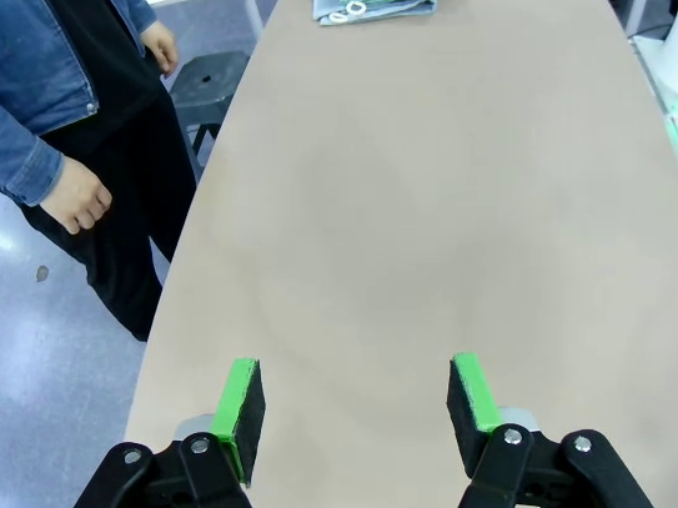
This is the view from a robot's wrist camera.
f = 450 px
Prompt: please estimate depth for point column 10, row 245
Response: 177.3 cm

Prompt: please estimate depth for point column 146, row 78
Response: 70.0 cm

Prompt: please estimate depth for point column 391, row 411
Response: 37.5 cm

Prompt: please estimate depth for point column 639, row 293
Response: 38.2 cm

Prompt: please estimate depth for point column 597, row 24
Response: 58.9 cm

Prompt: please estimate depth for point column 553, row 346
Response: 37.6 cm

